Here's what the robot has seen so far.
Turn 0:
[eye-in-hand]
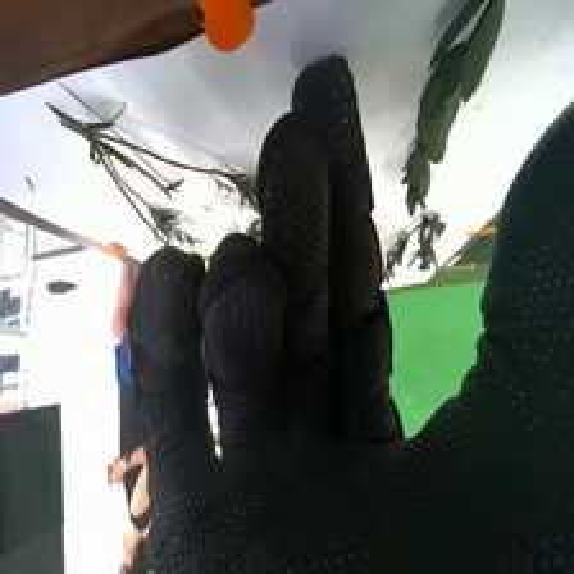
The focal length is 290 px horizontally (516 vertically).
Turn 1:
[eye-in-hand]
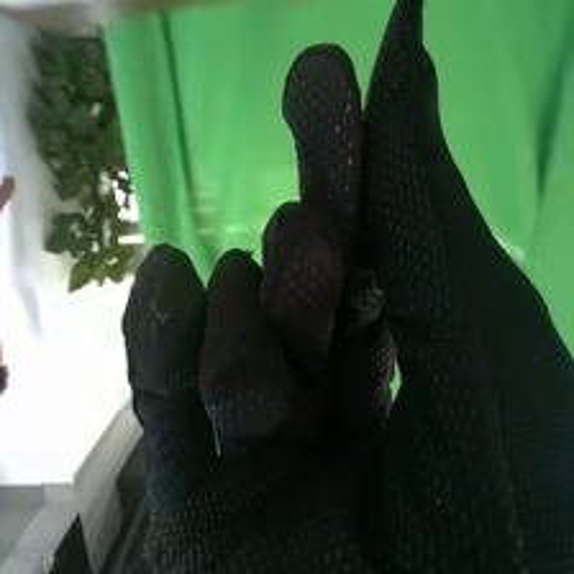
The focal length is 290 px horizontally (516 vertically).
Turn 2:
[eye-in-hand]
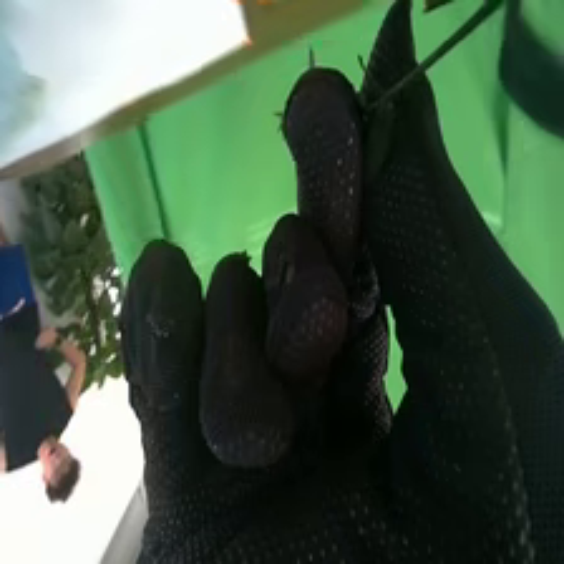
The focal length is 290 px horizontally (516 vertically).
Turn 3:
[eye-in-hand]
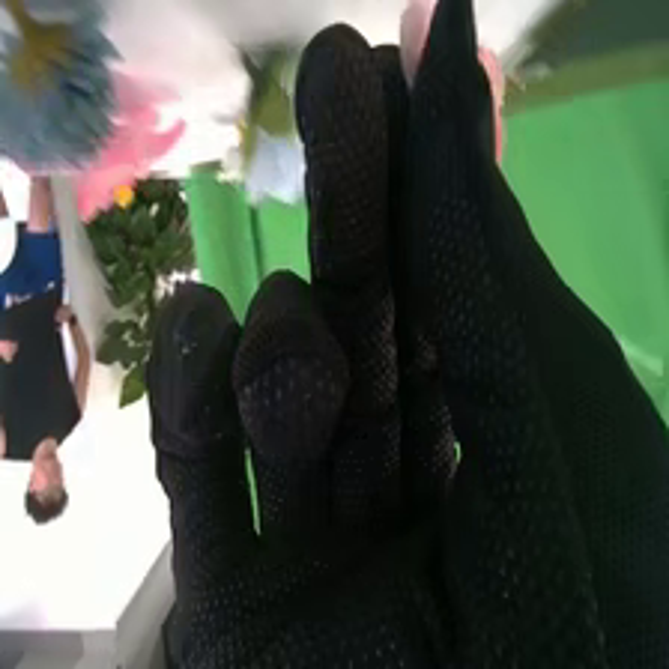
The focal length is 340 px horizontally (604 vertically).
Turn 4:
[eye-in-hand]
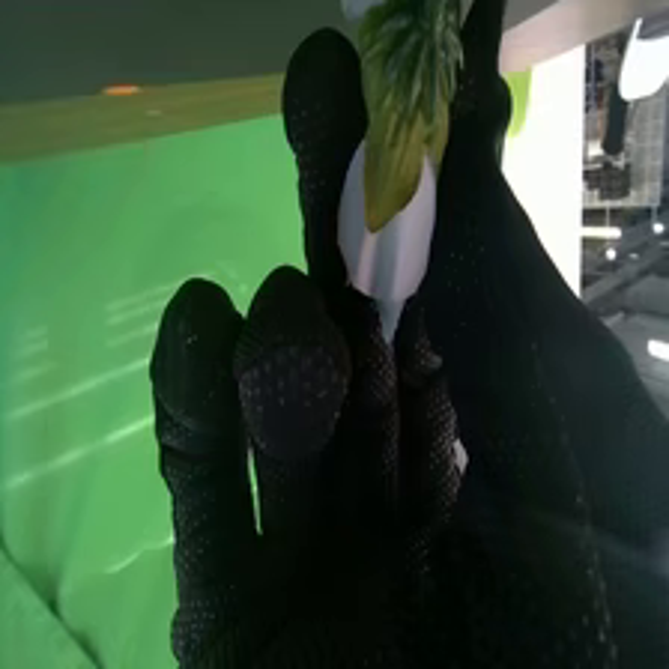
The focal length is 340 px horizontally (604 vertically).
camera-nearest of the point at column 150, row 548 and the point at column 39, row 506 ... The point at column 39, row 506.
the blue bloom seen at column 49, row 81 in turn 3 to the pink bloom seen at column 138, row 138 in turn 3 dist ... 0.086 m.
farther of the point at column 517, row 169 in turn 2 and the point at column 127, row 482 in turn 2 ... The point at column 127, row 482 in turn 2.
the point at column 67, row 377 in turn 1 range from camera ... 2.685 m.
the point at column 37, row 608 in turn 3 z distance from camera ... 2.733 m.
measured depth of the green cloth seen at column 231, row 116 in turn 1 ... 1.144 m.
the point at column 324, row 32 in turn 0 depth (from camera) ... 0.095 m.
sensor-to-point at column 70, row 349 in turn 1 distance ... 2.699 m.
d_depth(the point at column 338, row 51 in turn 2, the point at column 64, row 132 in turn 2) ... 0.766 m.
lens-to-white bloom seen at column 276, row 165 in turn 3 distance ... 0.151 m.
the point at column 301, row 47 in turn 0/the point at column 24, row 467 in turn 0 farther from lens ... The point at column 24, row 467 in turn 0.
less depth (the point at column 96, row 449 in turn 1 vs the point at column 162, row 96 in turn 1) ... The point at column 162, row 96 in turn 1.
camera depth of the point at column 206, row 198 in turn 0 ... 0.173 m.
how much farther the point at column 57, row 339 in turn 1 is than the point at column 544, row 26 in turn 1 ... 1.649 m.
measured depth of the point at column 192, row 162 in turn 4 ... 1.042 m.
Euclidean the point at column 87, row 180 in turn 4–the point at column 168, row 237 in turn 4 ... 0.218 m.
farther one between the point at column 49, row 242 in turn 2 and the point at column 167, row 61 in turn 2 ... The point at column 49, row 242 in turn 2.
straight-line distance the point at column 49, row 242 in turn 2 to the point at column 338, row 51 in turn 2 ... 2.635 m.
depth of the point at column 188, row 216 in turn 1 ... 1.240 m.
